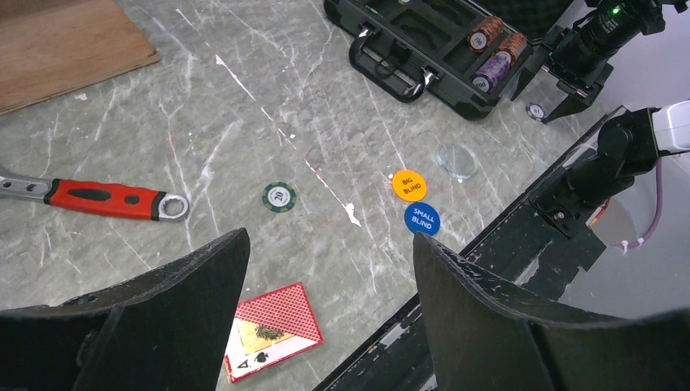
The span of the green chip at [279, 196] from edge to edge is 4.1 centimetres.
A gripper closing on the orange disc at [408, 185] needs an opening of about 4.8 centimetres.
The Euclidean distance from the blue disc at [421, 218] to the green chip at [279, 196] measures 18.3 centimetres.
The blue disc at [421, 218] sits 45.5 centimetres from the camera.
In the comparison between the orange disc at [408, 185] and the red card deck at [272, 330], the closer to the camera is the red card deck.
